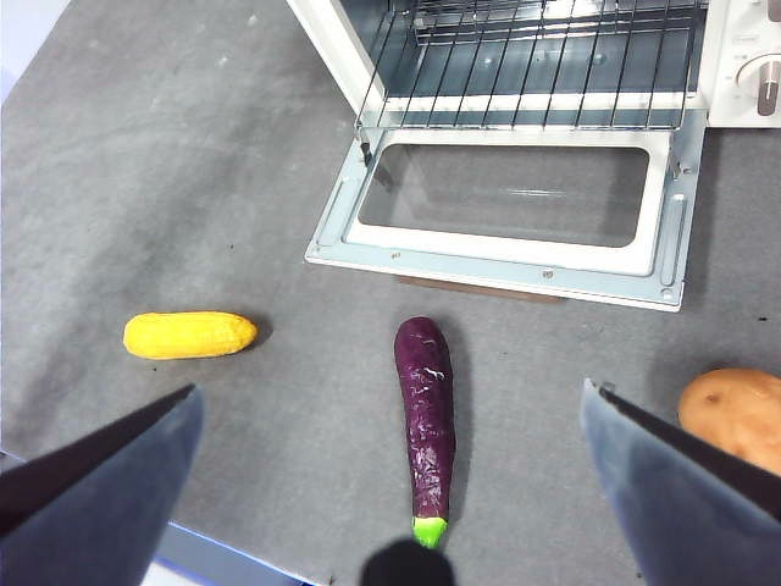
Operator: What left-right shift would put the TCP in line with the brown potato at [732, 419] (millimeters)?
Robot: 183 mm to the right
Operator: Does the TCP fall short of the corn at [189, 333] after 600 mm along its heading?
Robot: No
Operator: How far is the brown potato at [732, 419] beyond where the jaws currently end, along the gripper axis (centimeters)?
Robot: 14.2 cm
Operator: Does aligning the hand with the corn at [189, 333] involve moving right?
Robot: No
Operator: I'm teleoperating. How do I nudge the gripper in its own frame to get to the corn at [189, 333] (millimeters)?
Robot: 183 mm to the left, 136 mm down, 320 mm forward
